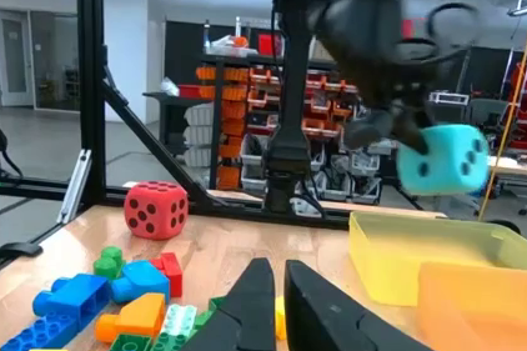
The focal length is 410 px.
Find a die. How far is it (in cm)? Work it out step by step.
Position in the image: (156, 200)
Edges: (124, 210), (187, 210)
Apparent size = 187 - 124 = 63 px
True size ~ 10.3 cm
Depth = focal length * true size / apparent size = 410 * 10.3 / 63 = 67.0 cm
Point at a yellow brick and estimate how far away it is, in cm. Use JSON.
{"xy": [279, 300], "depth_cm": 8.0}
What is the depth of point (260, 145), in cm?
261.4
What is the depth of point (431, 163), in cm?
50.3
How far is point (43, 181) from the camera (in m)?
0.83
